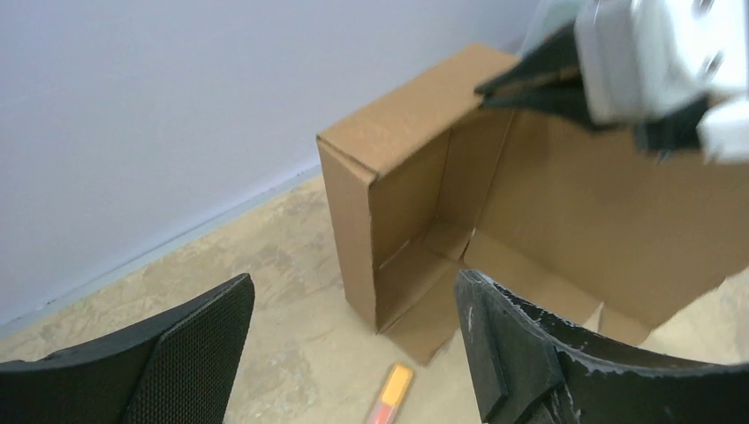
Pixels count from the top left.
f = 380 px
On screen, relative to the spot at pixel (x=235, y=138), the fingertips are lower.
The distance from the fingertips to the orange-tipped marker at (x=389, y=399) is 30.0 centimeters.
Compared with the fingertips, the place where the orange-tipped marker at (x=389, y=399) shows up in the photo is lower.
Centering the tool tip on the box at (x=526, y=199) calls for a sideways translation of 17.7 centimeters to the right.
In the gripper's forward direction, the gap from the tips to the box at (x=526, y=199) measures 22.2 centimeters.
